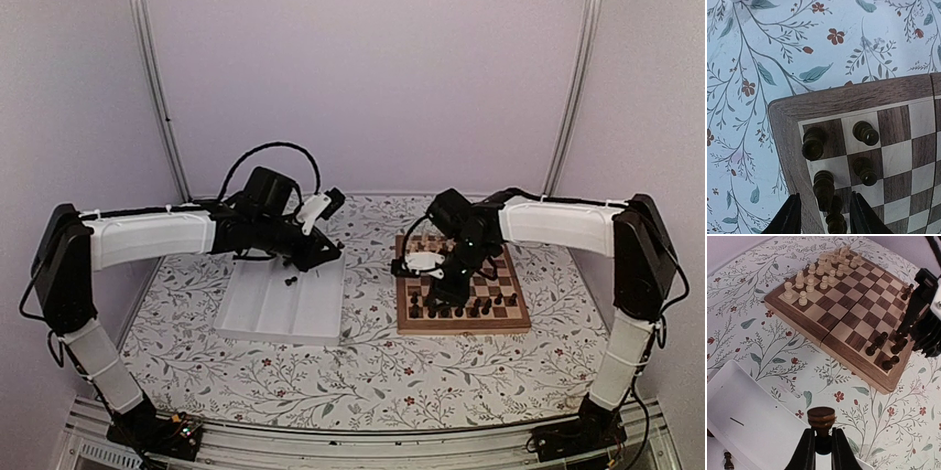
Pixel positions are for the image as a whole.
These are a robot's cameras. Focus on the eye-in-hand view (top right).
distance from camera to the dark pawn at pixel (x=836, y=221) (cm)? Answer in JSON. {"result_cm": 10.8}
which direction should the robot hand go, and how much, to face the dark pawn at pixel (x=836, y=221) straight on
In cm, please. Answer in JSON. Positive means right and up. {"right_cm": 0.9, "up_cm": -3.1}
